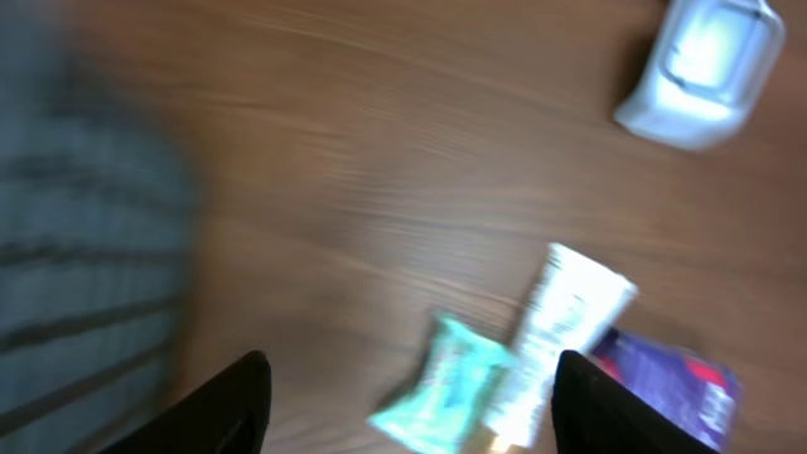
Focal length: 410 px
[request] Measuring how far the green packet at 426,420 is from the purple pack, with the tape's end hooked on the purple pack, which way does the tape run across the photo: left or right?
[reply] Left
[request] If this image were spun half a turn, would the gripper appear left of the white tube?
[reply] No
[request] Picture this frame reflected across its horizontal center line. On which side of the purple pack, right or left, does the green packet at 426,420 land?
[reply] Left
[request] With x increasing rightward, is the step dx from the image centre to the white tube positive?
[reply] Yes
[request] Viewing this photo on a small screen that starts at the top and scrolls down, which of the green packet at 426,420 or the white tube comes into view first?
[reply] The white tube
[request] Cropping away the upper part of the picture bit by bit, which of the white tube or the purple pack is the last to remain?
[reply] The purple pack
